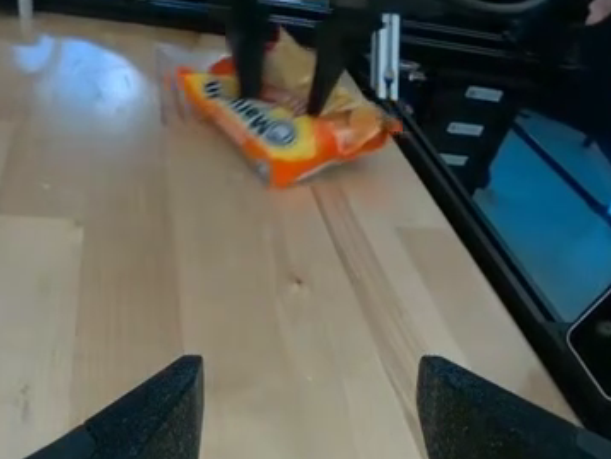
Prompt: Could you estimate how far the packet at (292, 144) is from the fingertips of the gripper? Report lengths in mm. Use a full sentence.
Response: The gap between the jaw tips and the packet at (292, 144) is about 275 millimeters.

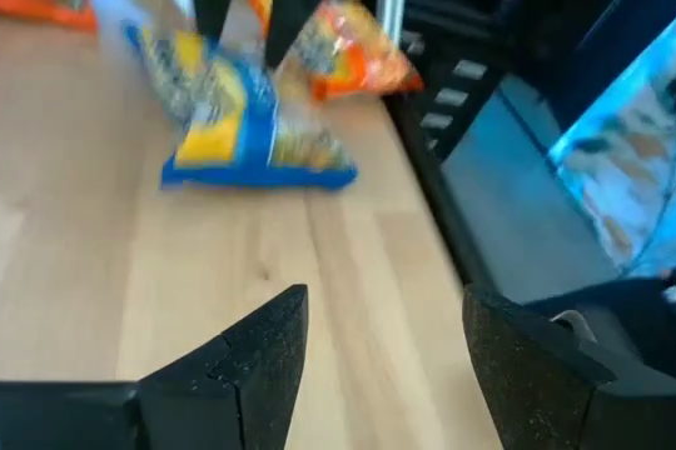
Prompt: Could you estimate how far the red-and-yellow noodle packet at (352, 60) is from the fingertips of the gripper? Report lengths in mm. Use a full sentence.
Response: The gap between the jaw tips and the red-and-yellow noodle packet at (352, 60) is about 288 millimeters.

